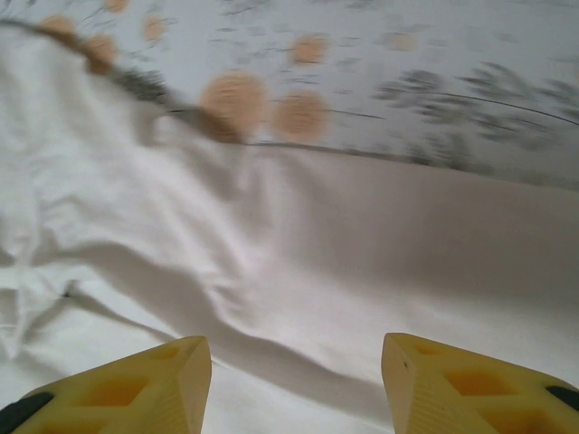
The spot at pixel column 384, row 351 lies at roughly 0.09 metres from the camera.
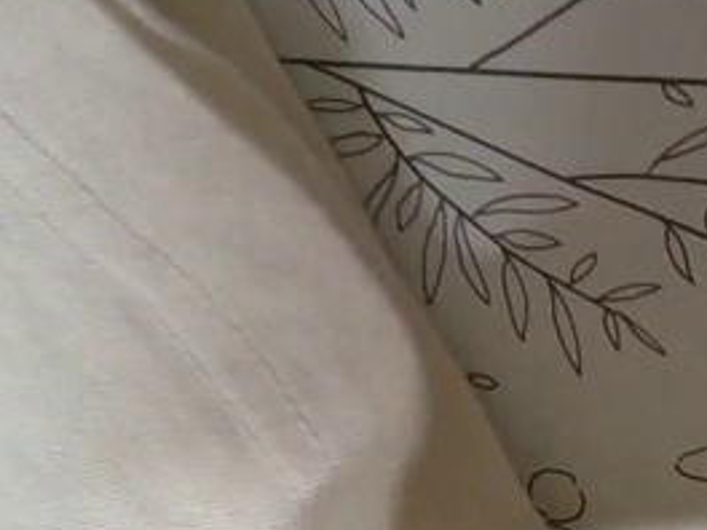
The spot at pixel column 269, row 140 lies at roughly 0.10 metres from the camera.
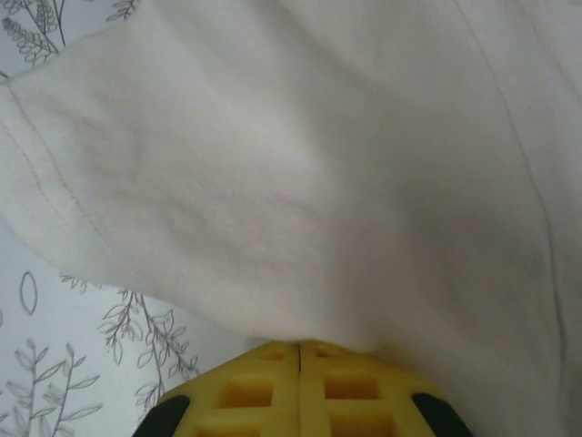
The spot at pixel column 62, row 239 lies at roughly 0.09 metres from the camera.
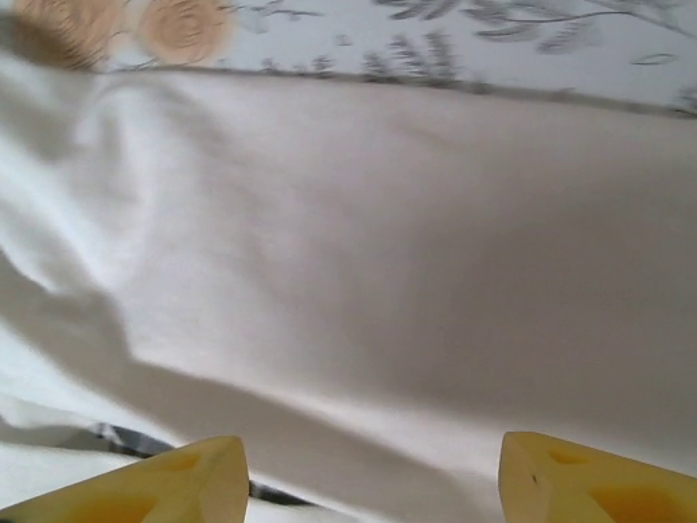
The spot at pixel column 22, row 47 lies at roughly 0.18 metres from the camera.
